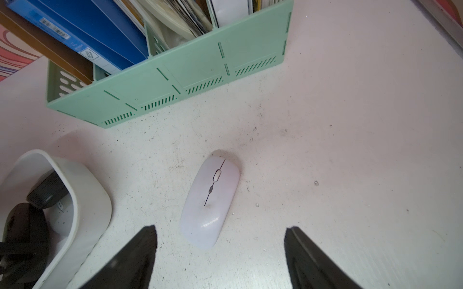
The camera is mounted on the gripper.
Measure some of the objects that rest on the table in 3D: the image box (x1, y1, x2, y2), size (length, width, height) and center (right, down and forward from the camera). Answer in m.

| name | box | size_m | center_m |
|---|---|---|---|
| white computer mouse | [180, 157, 240, 250] | [0.108, 0.055, 0.026] | [-0.028, 0.070, 0.217] |

